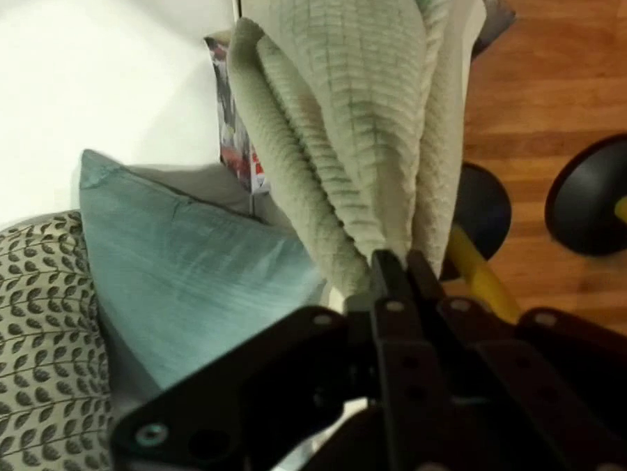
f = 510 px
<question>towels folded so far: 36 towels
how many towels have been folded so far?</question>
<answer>36 towels</answer>
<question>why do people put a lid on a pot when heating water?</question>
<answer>a lid keeps the heat in, so the water boils faster.</answer>
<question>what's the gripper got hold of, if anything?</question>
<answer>it's pinching a pale green textured cloth.</answer>
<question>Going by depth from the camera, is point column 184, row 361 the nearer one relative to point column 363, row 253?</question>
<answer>no</answer>
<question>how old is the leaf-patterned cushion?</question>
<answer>the photo can't tell you how old it is.</answer>
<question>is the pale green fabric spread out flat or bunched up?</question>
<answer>it's bunched up into folds.</answer>
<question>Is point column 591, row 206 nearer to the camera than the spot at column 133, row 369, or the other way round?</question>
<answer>When the spot at column 133, row 369 and point column 591, row 206 are compared by distance to the camera, the closer is the spot at column 133, row 369.</answer>
